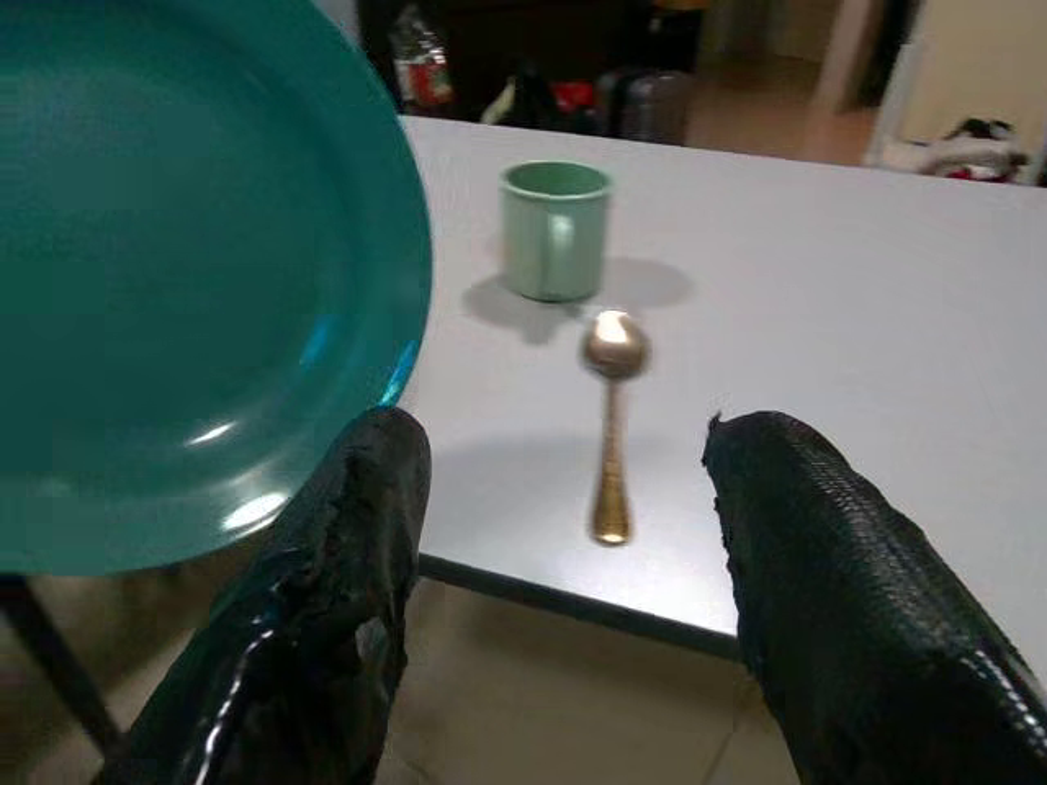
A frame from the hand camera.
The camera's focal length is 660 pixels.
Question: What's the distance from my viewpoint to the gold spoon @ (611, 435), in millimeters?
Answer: It's 355 mm away.

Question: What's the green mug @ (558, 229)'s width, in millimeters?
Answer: Around 73 mm across.

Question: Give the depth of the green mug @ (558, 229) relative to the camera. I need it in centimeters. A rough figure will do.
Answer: Around 44 cm.

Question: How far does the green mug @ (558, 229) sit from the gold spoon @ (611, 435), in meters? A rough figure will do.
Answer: I'd say 0.16 m.

